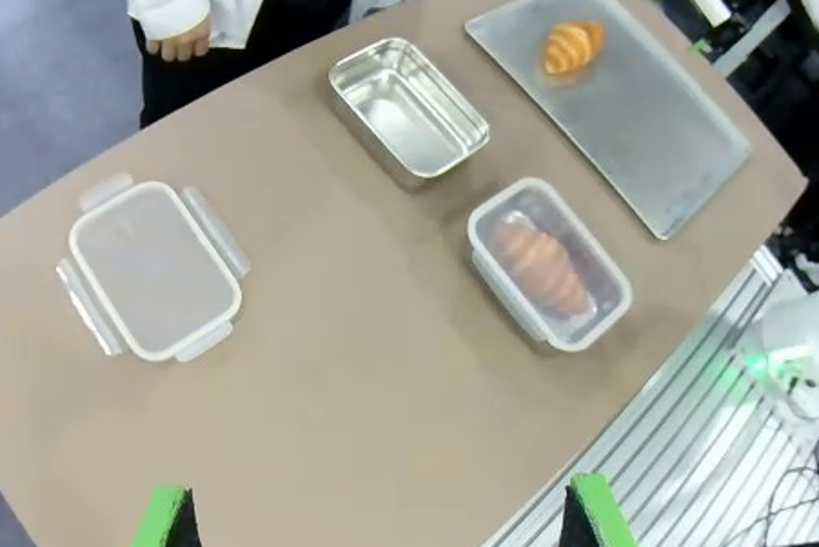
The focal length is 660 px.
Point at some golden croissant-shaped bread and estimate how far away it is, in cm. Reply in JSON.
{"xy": [572, 46], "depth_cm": 85.6}
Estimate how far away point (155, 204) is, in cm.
68.7
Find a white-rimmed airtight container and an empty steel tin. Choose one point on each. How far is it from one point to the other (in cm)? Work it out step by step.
White-rimmed airtight container: pixel (600, 311), depth ~ 74.3 cm
Empty steel tin: pixel (409, 111), depth ~ 80.2 cm
Gap in the image plane ~ 33.4 cm
Depth gap = 80.2 - 74.3 = 5.9 cm
Total distance = sqrt(gap in the image plane**2 + depth gap**2) = sqrt(33.4**2 + 5.9**2) = 33.9 cm
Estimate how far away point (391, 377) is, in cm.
68.7
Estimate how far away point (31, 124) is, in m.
1.626
